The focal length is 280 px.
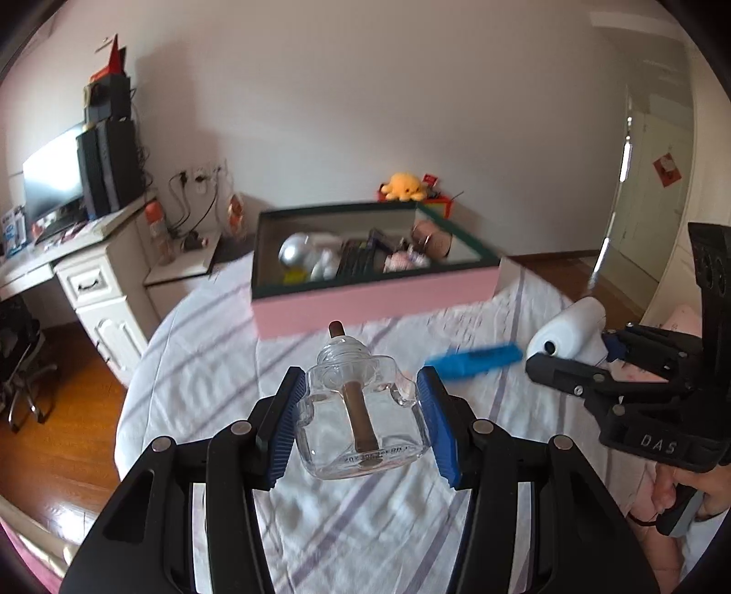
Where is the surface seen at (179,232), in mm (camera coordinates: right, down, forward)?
(-883, -333, 1150)

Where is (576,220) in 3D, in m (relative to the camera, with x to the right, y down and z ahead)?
(2.004, -0.735, 1.943)

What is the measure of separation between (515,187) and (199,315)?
6.390 ft

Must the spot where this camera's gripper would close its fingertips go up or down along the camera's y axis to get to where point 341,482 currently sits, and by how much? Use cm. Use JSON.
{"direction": "down", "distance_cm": 8.5}

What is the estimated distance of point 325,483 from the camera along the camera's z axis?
156 mm

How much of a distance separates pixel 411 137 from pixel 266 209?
0.816 m

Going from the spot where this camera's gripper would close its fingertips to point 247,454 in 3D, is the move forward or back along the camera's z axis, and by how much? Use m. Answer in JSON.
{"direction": "back", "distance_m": 0.063}

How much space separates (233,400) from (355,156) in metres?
1.299

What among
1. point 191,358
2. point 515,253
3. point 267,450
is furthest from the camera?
point 515,253

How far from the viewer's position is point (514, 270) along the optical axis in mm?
392

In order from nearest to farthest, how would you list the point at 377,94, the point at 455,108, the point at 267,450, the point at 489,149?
1. the point at 267,450
2. the point at 377,94
3. the point at 455,108
4. the point at 489,149

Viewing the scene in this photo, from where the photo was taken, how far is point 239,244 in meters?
1.180

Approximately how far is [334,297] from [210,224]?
4.021 feet

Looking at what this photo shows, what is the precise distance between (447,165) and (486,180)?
31.3 centimetres

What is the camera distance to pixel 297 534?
0.124 meters

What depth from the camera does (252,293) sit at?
24.0 centimetres

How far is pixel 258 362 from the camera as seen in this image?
0.799 ft

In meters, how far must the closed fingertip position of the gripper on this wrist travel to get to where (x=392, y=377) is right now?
0.021

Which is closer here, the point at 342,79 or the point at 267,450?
the point at 267,450

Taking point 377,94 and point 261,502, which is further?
point 377,94

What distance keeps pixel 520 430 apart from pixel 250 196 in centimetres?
134.7

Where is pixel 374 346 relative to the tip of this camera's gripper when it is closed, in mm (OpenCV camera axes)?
(15, 9, 135)

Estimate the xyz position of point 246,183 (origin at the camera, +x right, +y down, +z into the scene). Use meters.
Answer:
(-0.524, -0.545, 1.161)

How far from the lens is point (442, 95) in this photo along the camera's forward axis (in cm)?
114.1

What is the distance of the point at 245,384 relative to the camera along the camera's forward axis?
0.220 meters

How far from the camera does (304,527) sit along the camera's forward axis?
0.129m

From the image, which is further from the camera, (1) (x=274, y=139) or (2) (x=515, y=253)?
(2) (x=515, y=253)
